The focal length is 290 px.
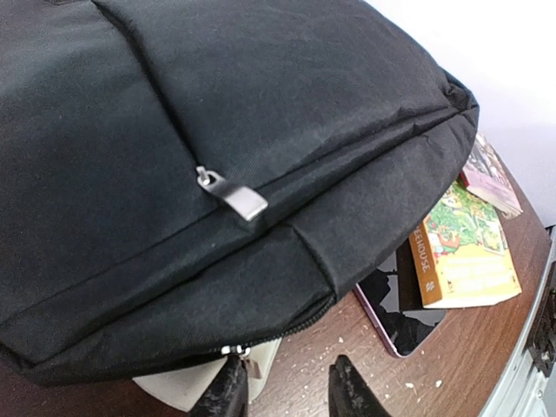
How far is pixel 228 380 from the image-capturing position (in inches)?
2.98

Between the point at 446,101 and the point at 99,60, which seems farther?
the point at 446,101

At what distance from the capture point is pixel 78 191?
8.0 centimetres

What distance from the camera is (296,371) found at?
16.6 centimetres

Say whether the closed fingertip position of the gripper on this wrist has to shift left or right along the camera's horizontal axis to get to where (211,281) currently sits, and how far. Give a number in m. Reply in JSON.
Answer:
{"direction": "left", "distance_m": 0.024}

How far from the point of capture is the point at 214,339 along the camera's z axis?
8.2cm

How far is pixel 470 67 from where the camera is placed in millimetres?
426

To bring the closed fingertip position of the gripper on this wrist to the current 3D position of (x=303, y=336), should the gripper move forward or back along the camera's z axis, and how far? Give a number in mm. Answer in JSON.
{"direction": "forward", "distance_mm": 85}

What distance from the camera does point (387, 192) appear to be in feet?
0.447

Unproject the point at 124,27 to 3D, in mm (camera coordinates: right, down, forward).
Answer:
(-88, -105, 120)

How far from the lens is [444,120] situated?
20.3 cm

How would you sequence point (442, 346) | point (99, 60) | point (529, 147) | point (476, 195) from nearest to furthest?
point (99, 60) → point (442, 346) → point (476, 195) → point (529, 147)

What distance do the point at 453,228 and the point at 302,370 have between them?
0.174m

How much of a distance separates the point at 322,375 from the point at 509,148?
522 millimetres

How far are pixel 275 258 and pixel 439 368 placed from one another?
19.6 cm

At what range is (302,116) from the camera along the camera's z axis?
0.122 meters

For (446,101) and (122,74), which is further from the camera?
(446,101)

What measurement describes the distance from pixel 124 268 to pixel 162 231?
17 millimetres

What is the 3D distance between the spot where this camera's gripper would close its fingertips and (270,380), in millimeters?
82

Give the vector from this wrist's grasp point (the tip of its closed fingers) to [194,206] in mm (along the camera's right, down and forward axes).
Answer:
(-31, -57, 1)

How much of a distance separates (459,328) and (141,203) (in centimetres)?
26.4

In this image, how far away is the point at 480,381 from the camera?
201mm

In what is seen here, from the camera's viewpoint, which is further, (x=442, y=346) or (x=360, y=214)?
(x=442, y=346)

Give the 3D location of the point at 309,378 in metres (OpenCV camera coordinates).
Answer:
(0.016, 0.102, 0.167)

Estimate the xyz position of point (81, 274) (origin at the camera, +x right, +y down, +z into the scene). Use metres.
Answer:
(-0.061, 0.017, 0.071)

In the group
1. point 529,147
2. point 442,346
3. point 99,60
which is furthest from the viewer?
point 529,147

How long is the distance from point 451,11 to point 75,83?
1.993 feet
